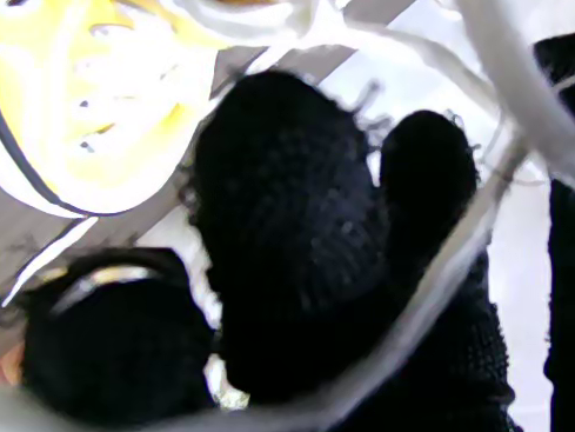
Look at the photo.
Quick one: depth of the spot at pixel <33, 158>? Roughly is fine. about 18 centimetres
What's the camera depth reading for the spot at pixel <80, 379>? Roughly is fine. about 8 centimetres
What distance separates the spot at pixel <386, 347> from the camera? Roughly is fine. about 9 centimetres
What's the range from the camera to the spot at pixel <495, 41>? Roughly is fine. about 10 centimetres
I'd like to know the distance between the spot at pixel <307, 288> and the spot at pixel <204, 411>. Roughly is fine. about 2 centimetres
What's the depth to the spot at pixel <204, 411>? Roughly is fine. about 9 centimetres
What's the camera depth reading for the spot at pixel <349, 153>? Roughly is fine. about 8 centimetres
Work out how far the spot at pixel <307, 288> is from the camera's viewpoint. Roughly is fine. about 8 centimetres
